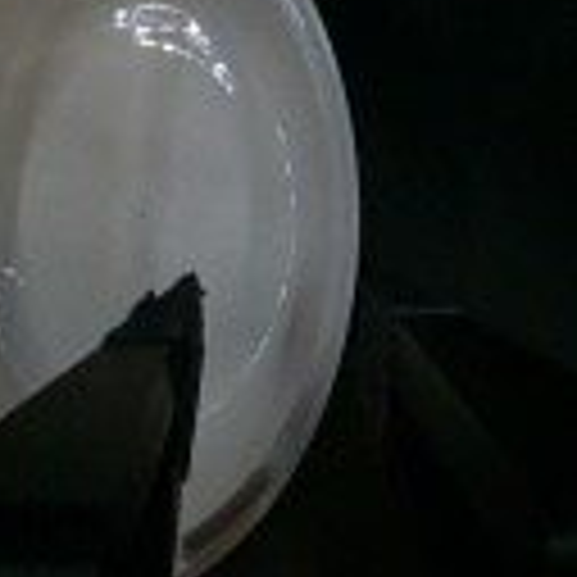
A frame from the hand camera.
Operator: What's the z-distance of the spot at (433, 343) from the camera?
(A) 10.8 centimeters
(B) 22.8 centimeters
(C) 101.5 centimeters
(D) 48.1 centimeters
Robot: (A)
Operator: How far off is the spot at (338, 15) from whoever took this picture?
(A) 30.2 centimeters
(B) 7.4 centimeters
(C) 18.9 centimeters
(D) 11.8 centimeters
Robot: (C)
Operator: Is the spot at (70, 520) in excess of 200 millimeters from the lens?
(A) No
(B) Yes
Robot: (A)
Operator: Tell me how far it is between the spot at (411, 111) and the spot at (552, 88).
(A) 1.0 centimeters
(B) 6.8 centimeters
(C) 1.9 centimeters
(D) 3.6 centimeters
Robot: (D)
